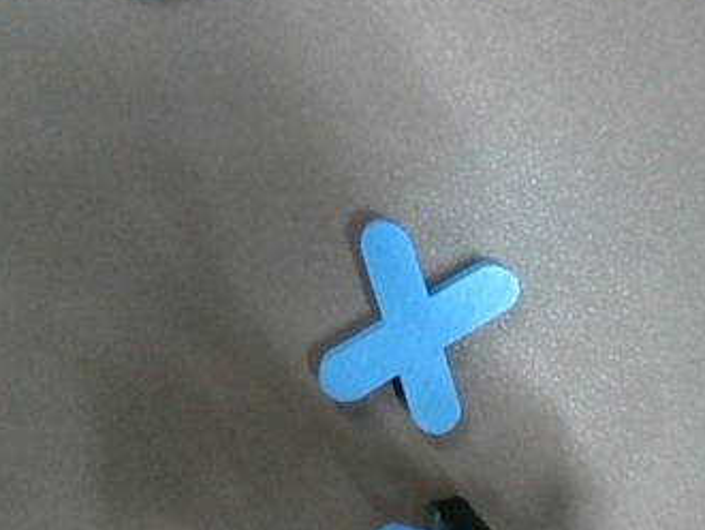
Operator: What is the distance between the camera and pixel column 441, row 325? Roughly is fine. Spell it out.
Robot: one hundred thirty-eight millimetres
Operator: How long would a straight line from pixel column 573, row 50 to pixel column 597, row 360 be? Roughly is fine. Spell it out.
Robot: fifty-six millimetres
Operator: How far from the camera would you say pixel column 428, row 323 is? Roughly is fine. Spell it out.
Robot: one hundred thirty-eight millimetres
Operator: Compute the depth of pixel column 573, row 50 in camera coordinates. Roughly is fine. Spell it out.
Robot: one hundred forty-one millimetres
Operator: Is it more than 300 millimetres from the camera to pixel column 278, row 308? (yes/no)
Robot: no
